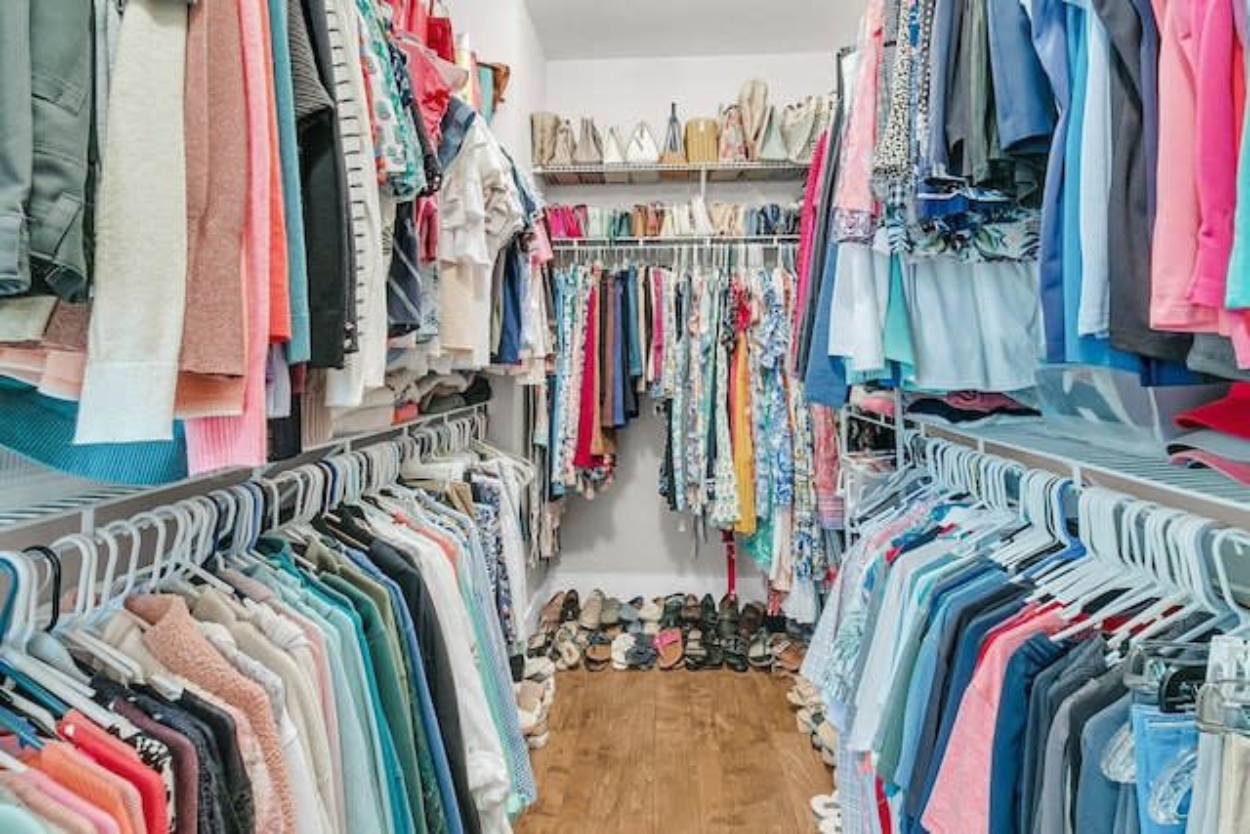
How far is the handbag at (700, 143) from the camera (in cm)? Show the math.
Endpoints: (701, 117), (701, 164)
Real size ~ 20.4 cm
Size in pixels = 164 - 117 = 47 px
Focal length ~ 730 px
Distance = focal length * real size / size in pixels = 730 * 20.4 / 47 = 316.9 cm
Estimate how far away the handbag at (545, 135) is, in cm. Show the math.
Endpoints: (544, 111), (544, 166)
Real size ~ 24.5 cm
Size in pixels = 166 - 111 = 55 px
Distance = focal length * real size / size in pixels = 730 * 24.5 / 55 = 325.2 cm
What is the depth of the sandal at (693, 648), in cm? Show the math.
Endpoints: (695, 627), (695, 670)
Real size ~ 17.7 cm
Size in pixels = 670 - 627 = 43 px
Distance = focal length * real size / size in pixels = 730 * 17.7 / 43 = 300.5 cm
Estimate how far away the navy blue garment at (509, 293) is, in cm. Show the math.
Endpoints: (517, 238), (506, 364)
Real size ~ 39.3 cm
Size in pixels = sqrt((517 - 506)**2 + (364 - 238)**2) = 126 px
Distance = focal length * real size / size in pixels = 730 * 39.3 / 126 = 227.7 cm
